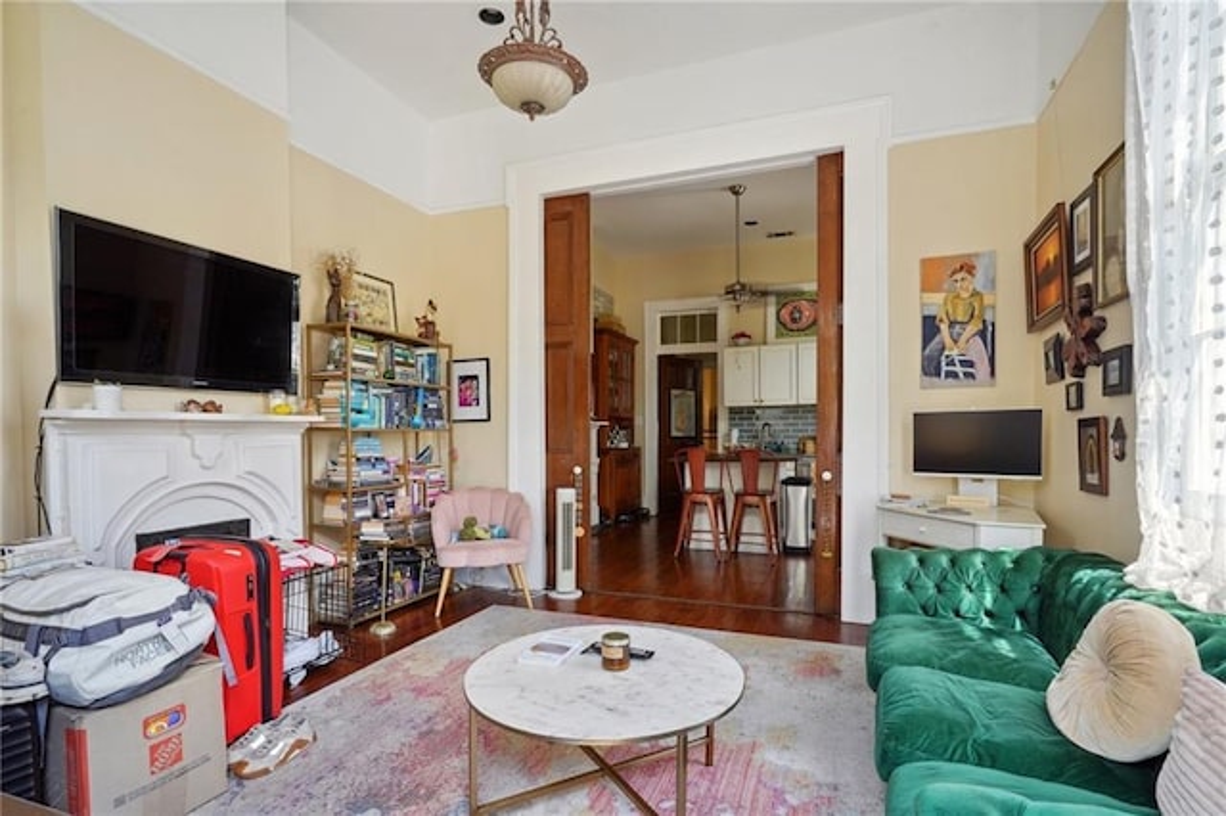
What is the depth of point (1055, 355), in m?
3.100
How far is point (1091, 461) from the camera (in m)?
2.645
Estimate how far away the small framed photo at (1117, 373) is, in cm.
238.7
